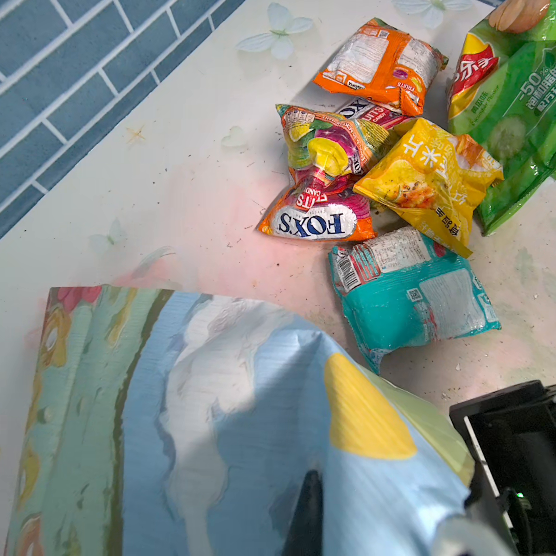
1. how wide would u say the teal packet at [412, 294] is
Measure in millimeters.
138
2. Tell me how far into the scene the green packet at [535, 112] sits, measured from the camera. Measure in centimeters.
29.9
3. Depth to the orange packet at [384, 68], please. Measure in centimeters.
37.2
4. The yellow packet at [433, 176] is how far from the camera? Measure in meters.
0.294
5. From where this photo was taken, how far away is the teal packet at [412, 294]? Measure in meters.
0.296
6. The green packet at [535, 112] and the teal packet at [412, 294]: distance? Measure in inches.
8.0
